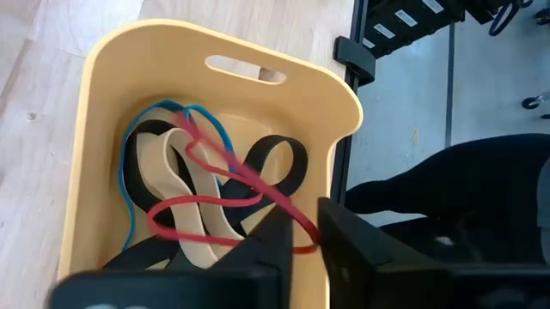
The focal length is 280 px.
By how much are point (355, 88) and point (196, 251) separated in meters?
0.223

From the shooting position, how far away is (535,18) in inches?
122.13

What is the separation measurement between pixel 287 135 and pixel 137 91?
0.104 m

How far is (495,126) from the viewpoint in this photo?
2.320 meters

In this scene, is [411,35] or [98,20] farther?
[411,35]

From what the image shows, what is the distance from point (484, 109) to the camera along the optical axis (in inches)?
88.61

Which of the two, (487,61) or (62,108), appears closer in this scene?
(62,108)

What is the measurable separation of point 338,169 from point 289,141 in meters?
0.084

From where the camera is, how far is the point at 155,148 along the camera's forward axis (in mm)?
147

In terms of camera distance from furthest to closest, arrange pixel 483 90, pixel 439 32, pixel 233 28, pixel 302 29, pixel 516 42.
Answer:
pixel 516 42, pixel 483 90, pixel 439 32, pixel 302 29, pixel 233 28

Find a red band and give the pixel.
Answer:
(206, 202)

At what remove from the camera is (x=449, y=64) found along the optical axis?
2039mm

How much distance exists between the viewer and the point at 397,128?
5.362 feet

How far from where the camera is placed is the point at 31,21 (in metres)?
0.156

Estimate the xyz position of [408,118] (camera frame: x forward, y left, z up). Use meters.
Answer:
(1.707, -0.809, 0.243)

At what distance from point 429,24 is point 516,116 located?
2902 millimetres

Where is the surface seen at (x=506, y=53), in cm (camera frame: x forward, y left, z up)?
(261.9, -218.2, 98.9)

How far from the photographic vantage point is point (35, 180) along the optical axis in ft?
0.489
